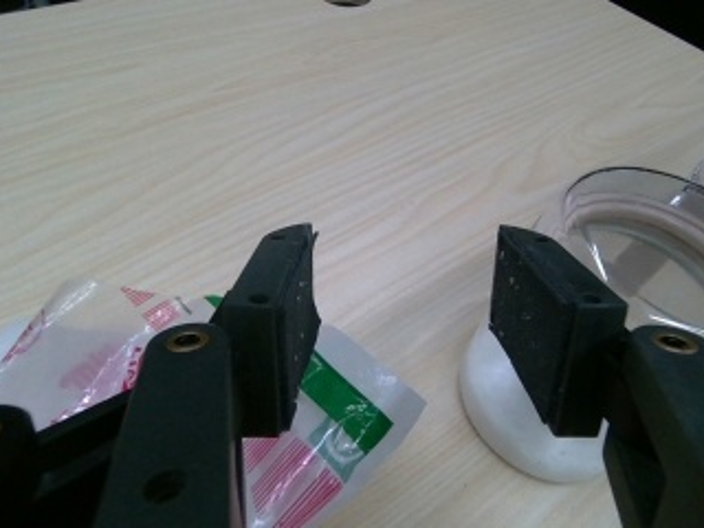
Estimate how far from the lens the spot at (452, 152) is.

31.8 cm

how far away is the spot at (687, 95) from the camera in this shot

38.4 cm

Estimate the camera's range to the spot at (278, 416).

8.2 cm

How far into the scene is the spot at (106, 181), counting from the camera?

28.2 cm

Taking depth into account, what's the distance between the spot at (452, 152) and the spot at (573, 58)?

18.6 cm

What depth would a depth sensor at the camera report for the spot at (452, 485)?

19.3 cm

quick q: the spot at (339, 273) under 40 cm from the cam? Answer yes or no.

yes

